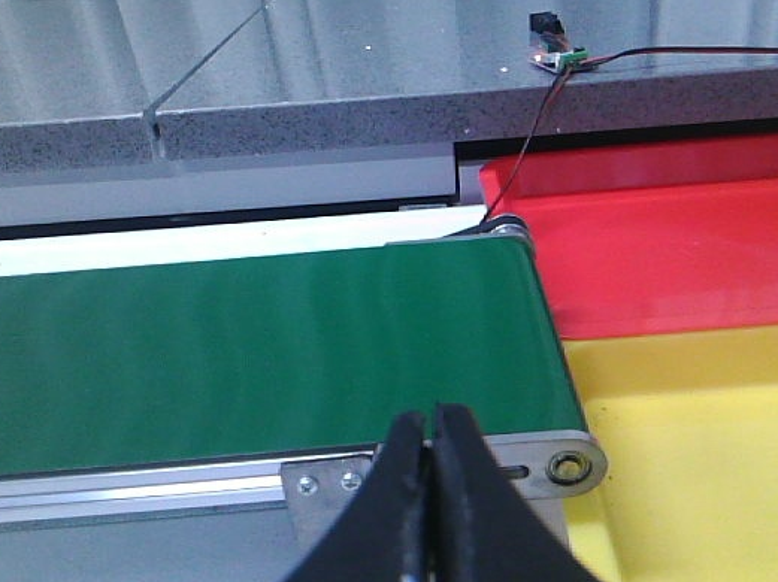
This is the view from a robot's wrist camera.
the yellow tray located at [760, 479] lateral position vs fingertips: right by 14 centimetres
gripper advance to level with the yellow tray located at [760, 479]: 17 centimetres
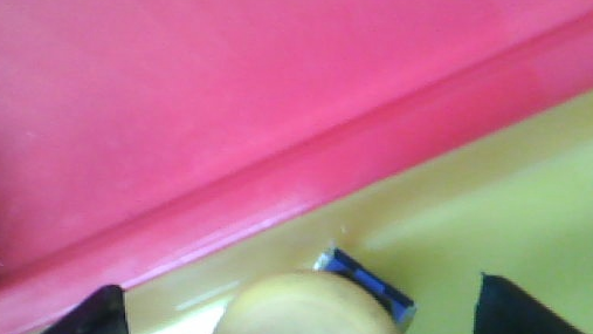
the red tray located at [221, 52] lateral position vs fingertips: left by 3 centimetres
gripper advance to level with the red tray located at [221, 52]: 10 centimetres
